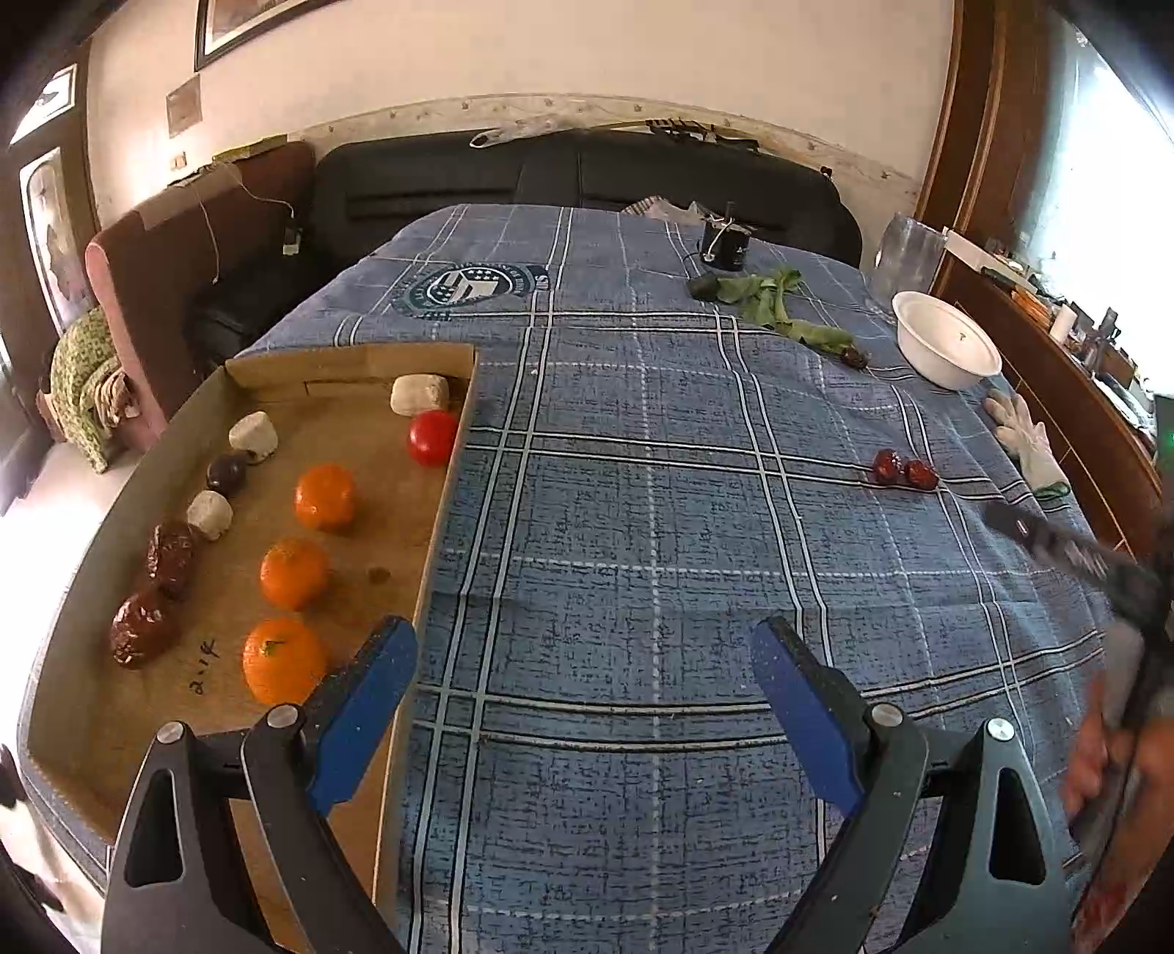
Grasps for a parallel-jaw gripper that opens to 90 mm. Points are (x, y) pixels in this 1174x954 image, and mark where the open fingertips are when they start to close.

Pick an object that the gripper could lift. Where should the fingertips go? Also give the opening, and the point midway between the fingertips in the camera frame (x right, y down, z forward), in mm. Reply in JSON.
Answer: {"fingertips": [[284, 534], [377, 486]], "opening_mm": 56, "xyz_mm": [-126, 8, 200]}

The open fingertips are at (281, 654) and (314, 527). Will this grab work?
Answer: No

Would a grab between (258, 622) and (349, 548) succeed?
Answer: Yes

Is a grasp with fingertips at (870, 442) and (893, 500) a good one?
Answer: Yes

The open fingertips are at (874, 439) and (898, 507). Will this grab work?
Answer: Yes

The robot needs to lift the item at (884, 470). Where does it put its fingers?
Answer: [[864, 443], [904, 499]]

